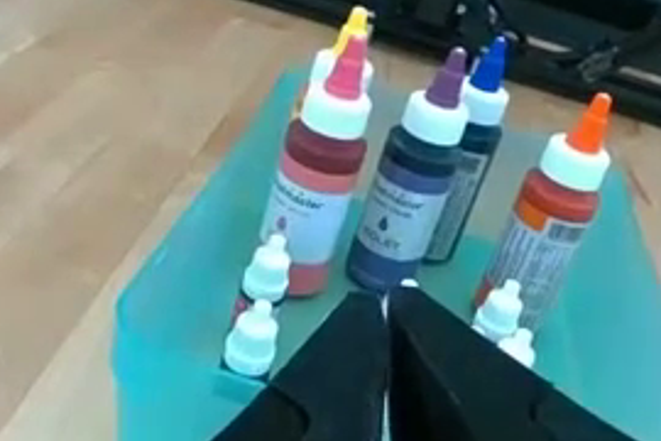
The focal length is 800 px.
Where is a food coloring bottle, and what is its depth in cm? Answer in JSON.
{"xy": [419, 158], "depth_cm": 35.0}
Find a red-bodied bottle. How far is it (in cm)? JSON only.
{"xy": [317, 170], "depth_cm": 33.3}
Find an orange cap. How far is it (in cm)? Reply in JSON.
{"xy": [588, 133], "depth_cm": 34.0}
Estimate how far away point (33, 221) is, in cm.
36.5
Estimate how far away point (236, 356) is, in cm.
27.8
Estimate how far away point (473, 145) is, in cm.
38.1
